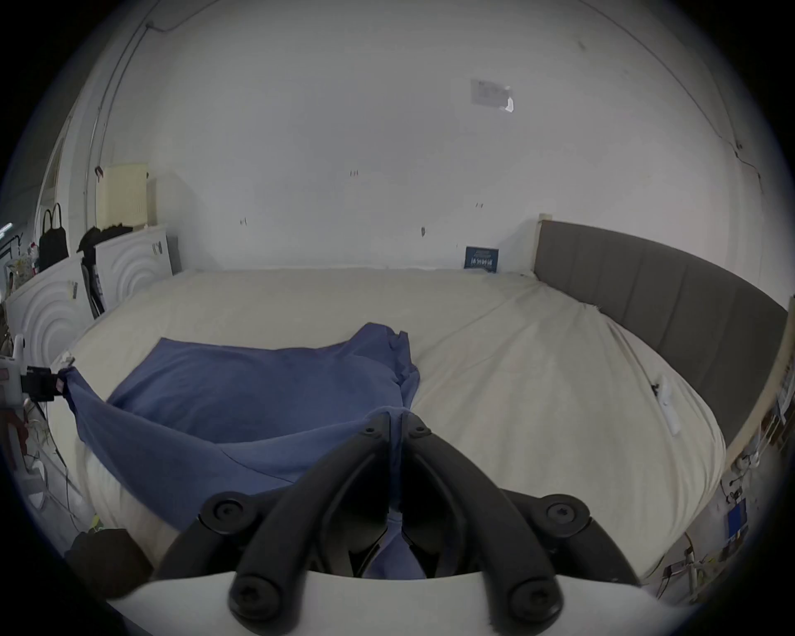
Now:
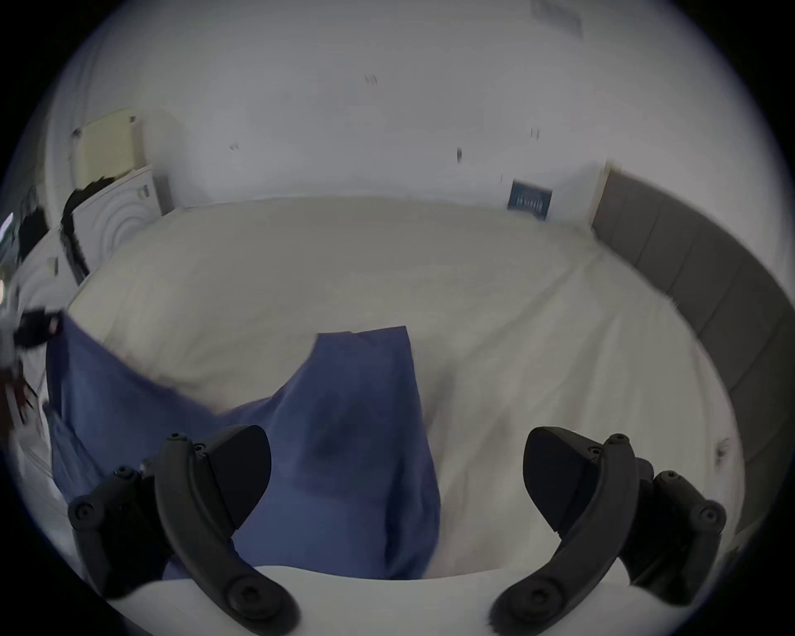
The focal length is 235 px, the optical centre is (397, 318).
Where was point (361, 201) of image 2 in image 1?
[354, 273]
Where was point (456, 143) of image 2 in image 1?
[419, 220]
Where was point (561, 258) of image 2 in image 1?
[498, 296]
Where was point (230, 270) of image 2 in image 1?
[274, 314]
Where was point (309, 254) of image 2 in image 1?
[329, 306]
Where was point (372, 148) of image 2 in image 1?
[357, 230]
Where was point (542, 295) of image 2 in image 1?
[478, 317]
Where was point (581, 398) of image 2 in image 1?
[503, 360]
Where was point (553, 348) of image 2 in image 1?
[483, 340]
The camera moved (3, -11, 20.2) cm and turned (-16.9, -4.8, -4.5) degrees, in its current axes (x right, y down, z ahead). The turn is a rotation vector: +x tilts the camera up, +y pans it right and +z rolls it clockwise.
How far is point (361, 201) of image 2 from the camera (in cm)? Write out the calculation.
Match in image 1: (354, 273)
Lens distortion: too large to triangulate
Estimated depth: about 61.4 cm
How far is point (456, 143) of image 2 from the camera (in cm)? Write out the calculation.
Match in image 1: (419, 220)
Lens distortion: too large to triangulate
Estimated depth: about 67.1 cm
